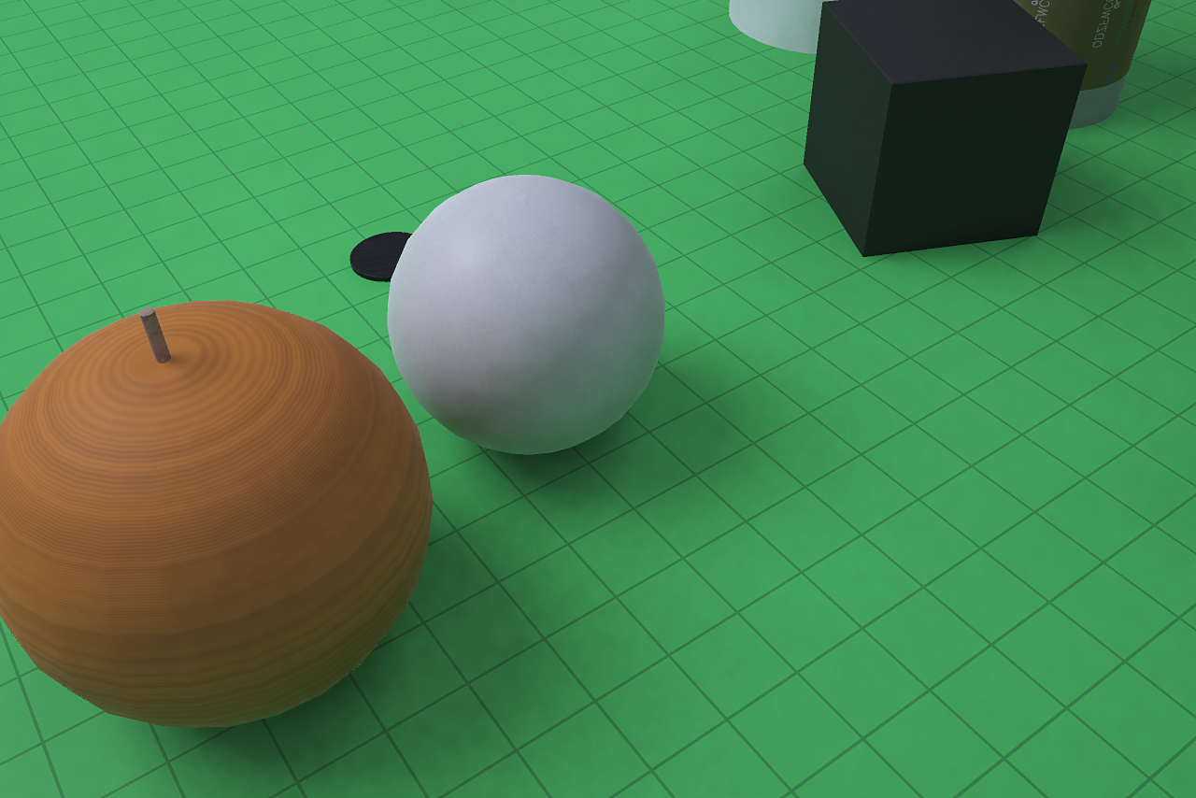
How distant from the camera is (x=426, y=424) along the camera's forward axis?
28.8 centimetres

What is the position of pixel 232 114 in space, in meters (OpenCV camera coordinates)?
(-0.139, -0.108, 0.418)

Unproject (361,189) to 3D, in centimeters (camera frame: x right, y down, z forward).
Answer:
(-8.1, -7.1, 37.6)

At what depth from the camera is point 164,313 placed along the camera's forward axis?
20.3 centimetres

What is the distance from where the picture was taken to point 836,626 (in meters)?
0.238

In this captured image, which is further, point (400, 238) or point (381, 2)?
point (381, 2)

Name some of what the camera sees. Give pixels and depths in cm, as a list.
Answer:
- coin (378,255): 34.3 cm

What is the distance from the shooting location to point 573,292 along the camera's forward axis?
9.29 inches

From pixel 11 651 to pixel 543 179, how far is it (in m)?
0.155

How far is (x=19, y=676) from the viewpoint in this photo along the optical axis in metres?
0.233

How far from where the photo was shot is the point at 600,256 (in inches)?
9.48

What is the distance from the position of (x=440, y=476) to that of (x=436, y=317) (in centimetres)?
5.1

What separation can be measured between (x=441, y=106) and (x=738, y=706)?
0.276 meters

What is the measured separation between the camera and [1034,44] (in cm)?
31.8

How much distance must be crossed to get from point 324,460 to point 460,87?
27.8cm

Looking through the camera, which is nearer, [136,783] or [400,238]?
[136,783]

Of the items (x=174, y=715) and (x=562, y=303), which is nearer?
(x=174, y=715)

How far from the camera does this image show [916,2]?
1.123 ft
